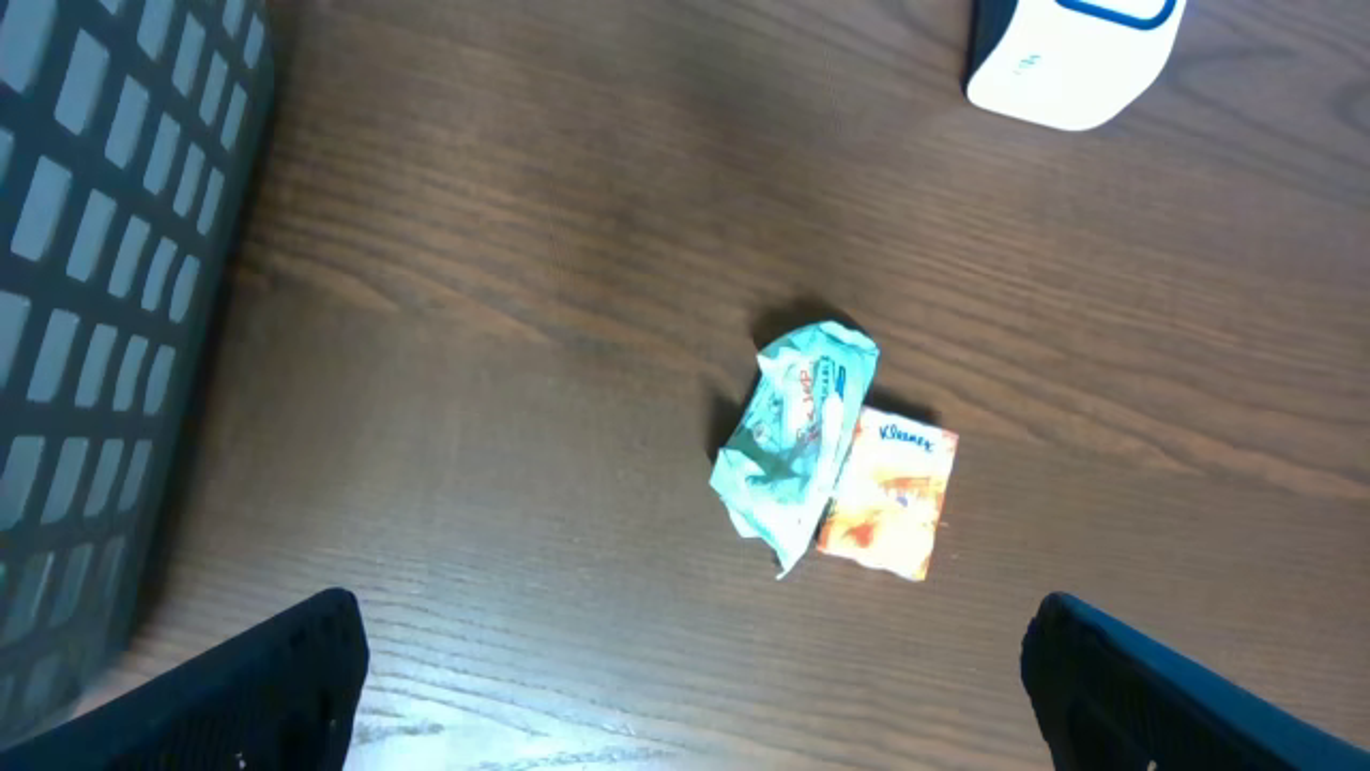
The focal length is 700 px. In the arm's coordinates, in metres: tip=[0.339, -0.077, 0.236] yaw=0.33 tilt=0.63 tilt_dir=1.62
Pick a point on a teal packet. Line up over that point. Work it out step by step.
Teal packet: pixel (782, 457)
Going straight down, the gripper lands at: (584, 530)
Error right in the picture ≈ 0.087 m
Error up in the picture ≈ 0.035 m
Picture right, in the arm's axes = (cos(yaw), sin(yaw)) = (cos(0.33), sin(0.33)) = (0.946, 0.324)
Picture up, in the arm's axes = (-sin(yaw), cos(yaw)) = (-0.324, 0.946)
Move = error right * picture right + error up * picture up = 0.087 * (0.946, 0.324) + 0.035 * (-0.324, 0.946) = (0.071, 0.061) m
Goal = tip + move = (0.339, -0.077) + (0.071, 0.061) = (0.410, -0.016) m
Length of the move = sqrt(0.071^2 + 0.061^2) = 0.094 m
Lined up already (within 0.02 m)? 0.094 >= 0.02, so no
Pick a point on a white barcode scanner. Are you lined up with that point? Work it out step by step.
White barcode scanner: pixel (1067, 54)
Going straight down, the gripper lands at: (584, 530)
Error right in the picture ≈ 0.236 m
Error up in the picture ≈ 0.244 m
Picture right, in the arm's axes = (cos(yaw), sin(yaw)) = (cos(0.33), sin(0.33)) = (0.946, 0.324)
Picture up, in the arm's axes = (-sin(yaw), cos(yaw)) = (-0.324, 0.946)
Move = error right * picture right + error up * picture up = 0.236 * (0.946, 0.324) + 0.244 * (-0.324, 0.946) = (0.144, 0.307) m
Goal = tip + move = (0.339, -0.077) + (0.144, 0.307) = (0.483, 0.230) m
Length of the move = sqrt(0.144^2 + 0.307^2) = 0.339 m
Lined up (within 0.02 m)? 0.339 >= 0.02, so no
